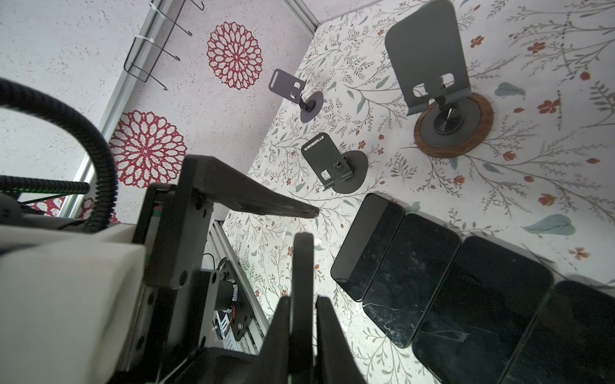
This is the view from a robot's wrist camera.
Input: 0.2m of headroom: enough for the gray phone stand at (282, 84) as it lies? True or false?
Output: True
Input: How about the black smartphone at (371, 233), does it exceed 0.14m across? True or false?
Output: False
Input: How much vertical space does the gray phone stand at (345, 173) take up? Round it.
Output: 0.10m
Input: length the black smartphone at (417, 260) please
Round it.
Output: 0.15m
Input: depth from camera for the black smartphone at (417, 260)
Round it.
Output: 0.27m
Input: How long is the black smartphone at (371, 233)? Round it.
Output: 0.15m
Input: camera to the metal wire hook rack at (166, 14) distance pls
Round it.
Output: 0.52m
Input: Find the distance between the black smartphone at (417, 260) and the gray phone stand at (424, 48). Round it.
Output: 0.23m
